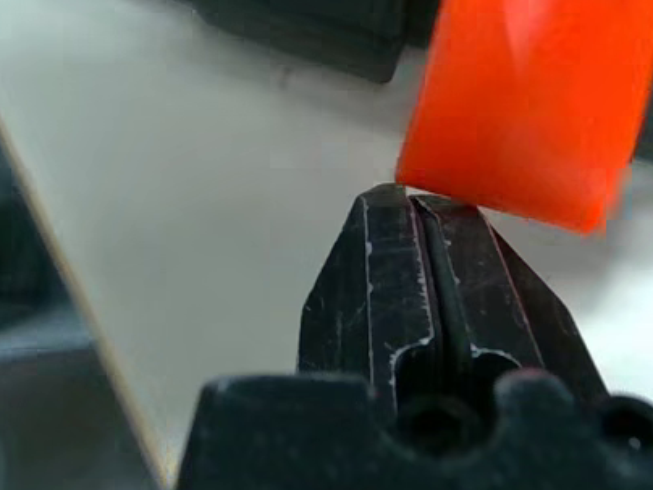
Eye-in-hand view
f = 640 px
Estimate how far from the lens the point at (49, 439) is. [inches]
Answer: 10.2 in
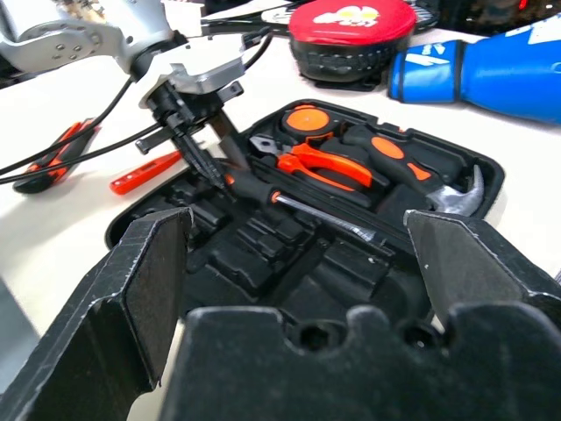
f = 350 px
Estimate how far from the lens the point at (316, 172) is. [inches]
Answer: 13.1 in
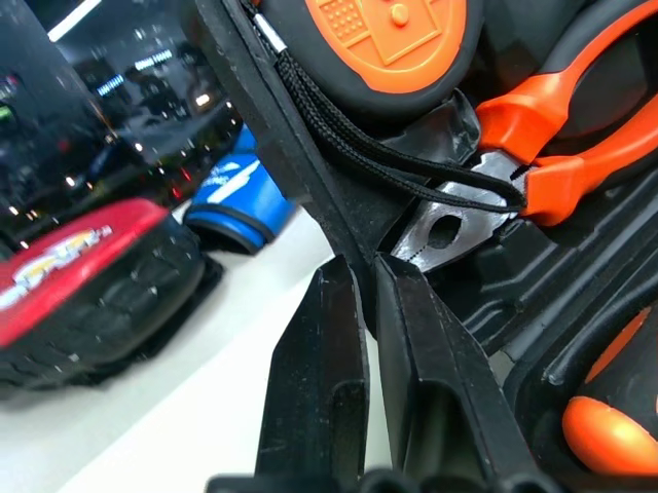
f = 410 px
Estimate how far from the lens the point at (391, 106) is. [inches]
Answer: 3.9 in
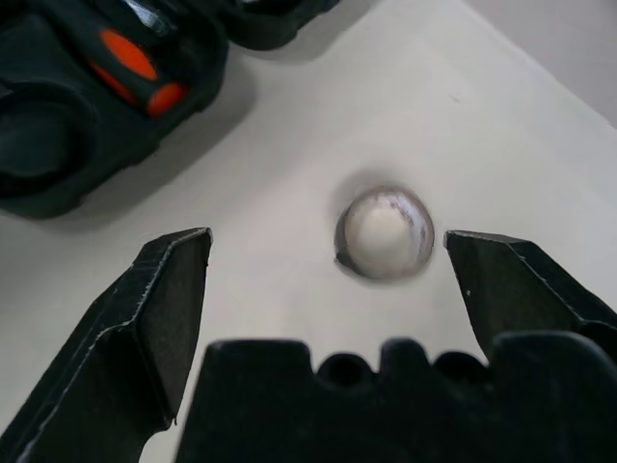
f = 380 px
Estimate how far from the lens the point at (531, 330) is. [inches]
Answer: 2.7 in
